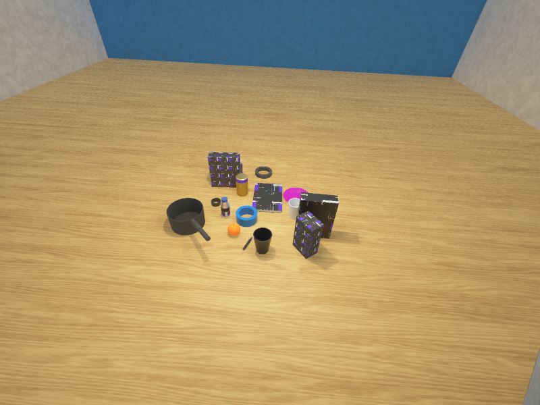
Query: From the camera's point of view, is the point at (306, 229) more than 71 cm away? (yes/no)
Result: yes
Query: Tell me the distance from the camera to the box at (320, 209). Use centimeters.
Result: In this image, the depth of the box at (320, 209) is roughly 112.6 cm.
Query: From where this photo was taken, how far away is the point at (261, 169)? Use centimeters.
Result: The camera sees the point at (261, 169) at a depth of 165.8 cm.
